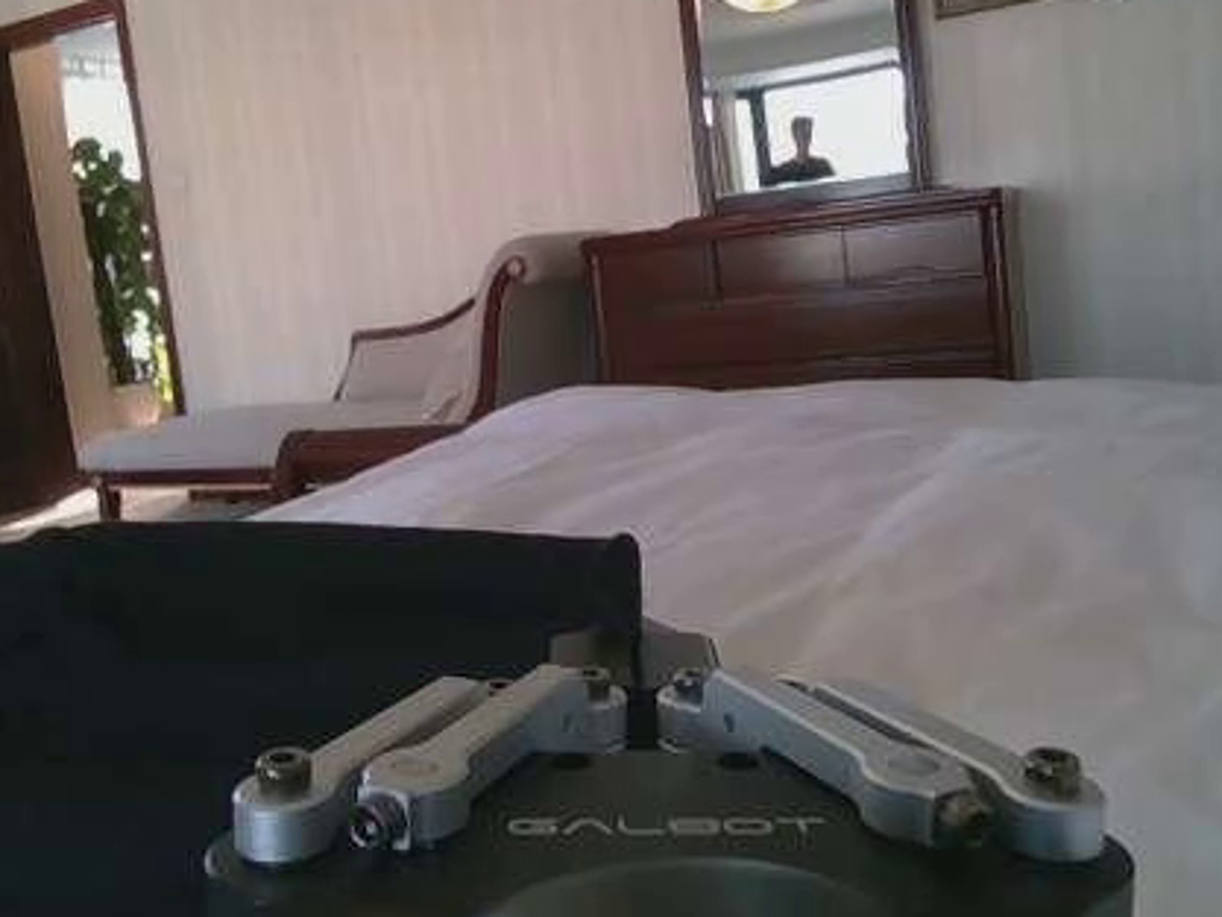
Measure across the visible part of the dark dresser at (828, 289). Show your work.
Physical size ≈ 114.6 cm
Edges: (592, 299), (1011, 282)
Apparent size = √((1011 - 592)² + (299 - 282)²) = 419 px
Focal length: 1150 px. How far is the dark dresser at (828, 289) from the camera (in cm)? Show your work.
Distance = focal length · physical size / apparent size = 1150 · 114.6 / 419 = 314.5 cm
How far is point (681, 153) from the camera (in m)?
3.679
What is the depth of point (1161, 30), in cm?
304.6
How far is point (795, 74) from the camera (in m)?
3.451
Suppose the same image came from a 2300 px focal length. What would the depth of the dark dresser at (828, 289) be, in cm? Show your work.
Distance = focal length · physical size / apparent size = 2300 · 114.6 / 419 = 629.1 cm
